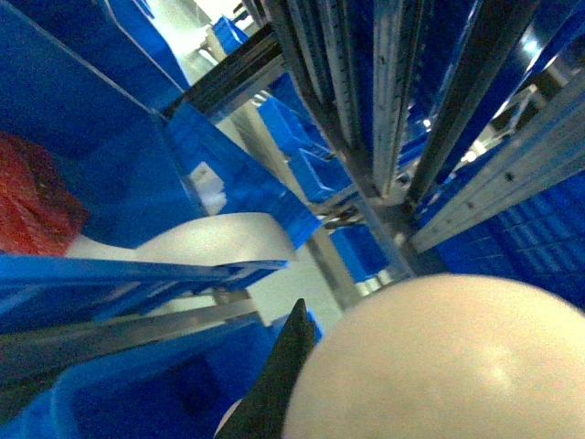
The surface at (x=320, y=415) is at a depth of 2.7 inches.
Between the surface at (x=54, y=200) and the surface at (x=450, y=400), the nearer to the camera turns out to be the surface at (x=450, y=400).
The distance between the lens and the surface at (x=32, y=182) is 20.2 inches.
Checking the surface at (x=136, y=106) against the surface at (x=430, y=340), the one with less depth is the surface at (x=430, y=340).
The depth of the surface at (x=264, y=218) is 25.6 inches.
